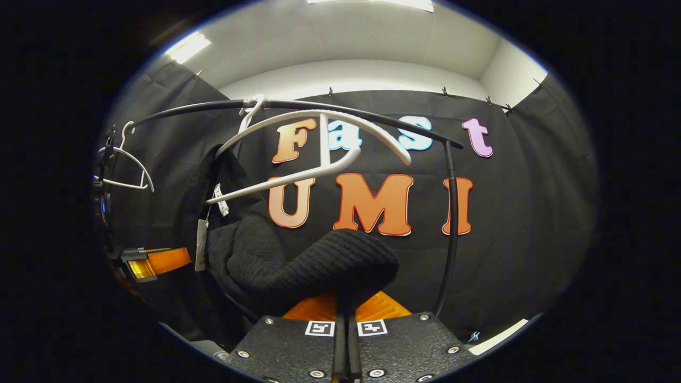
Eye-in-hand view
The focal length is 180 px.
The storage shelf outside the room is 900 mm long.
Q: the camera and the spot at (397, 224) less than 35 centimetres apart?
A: No.
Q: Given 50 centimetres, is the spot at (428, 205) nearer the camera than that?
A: No.
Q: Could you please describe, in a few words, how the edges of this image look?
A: Dark, with a circular fisheye vignette.
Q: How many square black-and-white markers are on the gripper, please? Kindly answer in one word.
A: Two
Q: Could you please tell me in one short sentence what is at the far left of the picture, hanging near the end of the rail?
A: It is a white clothes hanger.
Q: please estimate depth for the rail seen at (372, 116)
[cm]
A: The camera is 28.2 centimetres from the rail seen at (372, 116).
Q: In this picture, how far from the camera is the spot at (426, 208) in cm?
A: Roughly 71.3 centimetres from the viewpoint.
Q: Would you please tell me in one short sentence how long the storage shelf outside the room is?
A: The storage shelf is 900 mm long.
